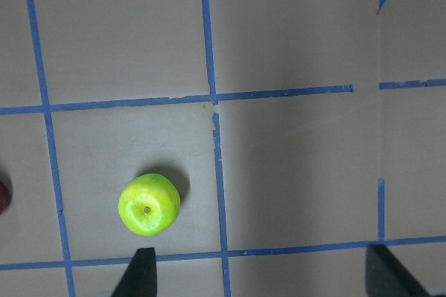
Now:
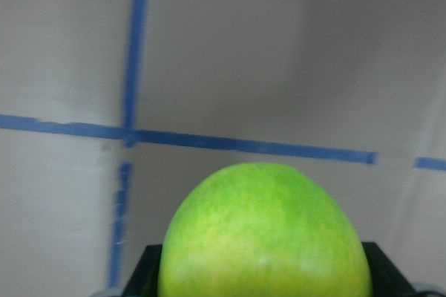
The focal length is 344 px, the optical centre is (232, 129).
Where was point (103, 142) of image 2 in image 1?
[202, 103]
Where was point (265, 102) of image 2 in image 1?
[283, 67]
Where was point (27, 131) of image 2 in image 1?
[164, 104]
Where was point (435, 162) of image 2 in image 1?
[391, 84]
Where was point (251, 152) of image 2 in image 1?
[281, 96]
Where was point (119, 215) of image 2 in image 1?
[216, 144]
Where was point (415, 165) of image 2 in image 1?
[380, 88]
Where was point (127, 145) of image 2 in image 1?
[214, 103]
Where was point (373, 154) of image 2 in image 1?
[352, 86]
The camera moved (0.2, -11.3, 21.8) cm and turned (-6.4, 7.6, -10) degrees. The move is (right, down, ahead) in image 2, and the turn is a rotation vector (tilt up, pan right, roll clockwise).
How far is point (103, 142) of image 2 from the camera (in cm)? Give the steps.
Match in image 1: (202, 103)
Lens distortion: small
With the camera's turn undone = (202, 103) rotated by (6.4, -7.6, 10) degrees = (163, 54)
Parallax in y = 54 − 142 = -88 px
Pixels from centre = 54 − 129 = -75 px
Depth = (focal length × move down − pixels from centre × move ahead) ÷ parallax = (344 × (-11.3) − (-75) × 21.8) ÷ (-88) = (-3887.2 − (-1635)) ÷ (-88) = -2252.2 ÷ (-88) = 25.6 cm
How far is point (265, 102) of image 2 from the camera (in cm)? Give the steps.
Match in image 1: (283, 67)
Lens distortion: small
With the camera's turn undone = (283, 67) rotated by (6.4, -7.6, 10) degrees = (251, 34)
Parallax in y = 34 − 102 = -68 px
Pixels from centre = 34 − 129 = -95 px
Depth = (focal length × move down − pixels from centre × move ahead) ÷ parallax = (344 × (-11.3) − (-95) × 21.8) ÷ (-68) = (-3887.2 − (-2071)) ÷ (-68) = -1816.2 ÷ (-68) = 26.7 cm
